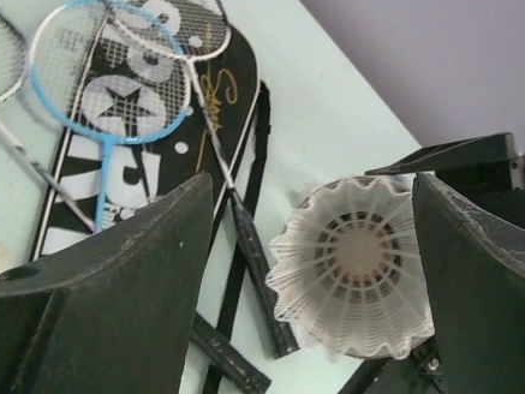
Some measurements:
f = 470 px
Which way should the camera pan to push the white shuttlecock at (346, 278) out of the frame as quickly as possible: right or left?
left
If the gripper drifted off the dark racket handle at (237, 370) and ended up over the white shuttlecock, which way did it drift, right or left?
right
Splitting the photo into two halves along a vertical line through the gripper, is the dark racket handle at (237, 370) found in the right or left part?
left
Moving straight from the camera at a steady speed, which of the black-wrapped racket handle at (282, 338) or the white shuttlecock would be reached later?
the black-wrapped racket handle
